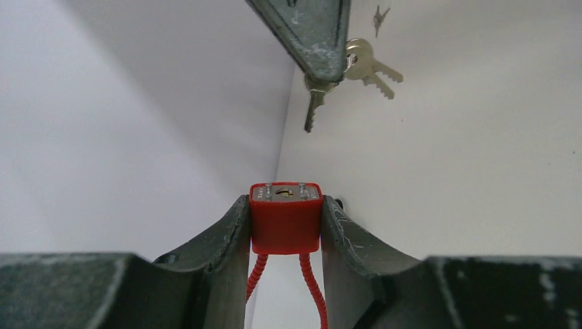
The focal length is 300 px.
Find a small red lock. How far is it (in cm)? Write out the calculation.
Position in the image: (285, 201)
Edge pixels: (286, 182), (286, 254)
Size in the image = 254 - 182 = 72 px
Actual size ≈ 3.4 cm
Distance = focal length × actual size / size in the image = 300 × 3.4 / 72 = 14.2 cm
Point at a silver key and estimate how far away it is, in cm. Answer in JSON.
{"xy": [364, 65], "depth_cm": 12.7}
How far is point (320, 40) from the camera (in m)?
0.12
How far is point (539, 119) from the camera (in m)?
0.33
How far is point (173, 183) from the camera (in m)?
0.66
